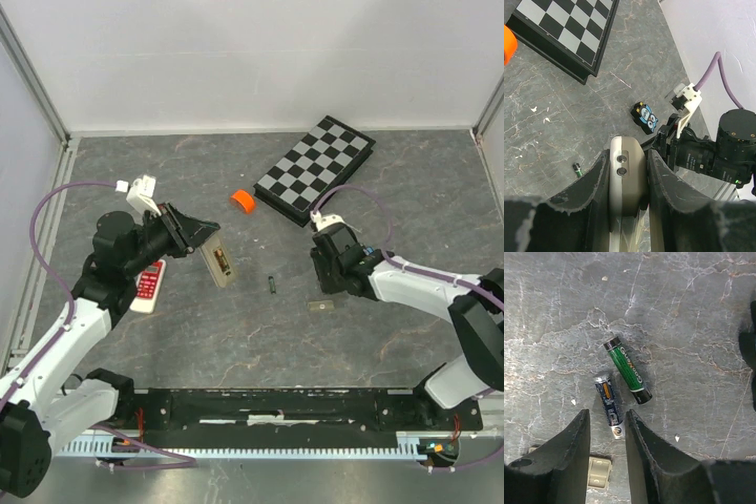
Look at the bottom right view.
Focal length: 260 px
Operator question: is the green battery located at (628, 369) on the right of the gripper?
yep
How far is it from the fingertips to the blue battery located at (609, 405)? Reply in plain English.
The Euclidean distance from the gripper fingertips to the blue battery located at (609, 405) is 0.6 cm.
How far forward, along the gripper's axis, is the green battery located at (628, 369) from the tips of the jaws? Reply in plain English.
To be level with the green battery located at (628, 369), the gripper must still advance 1.8 cm.
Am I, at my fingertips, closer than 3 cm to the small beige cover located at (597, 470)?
nope
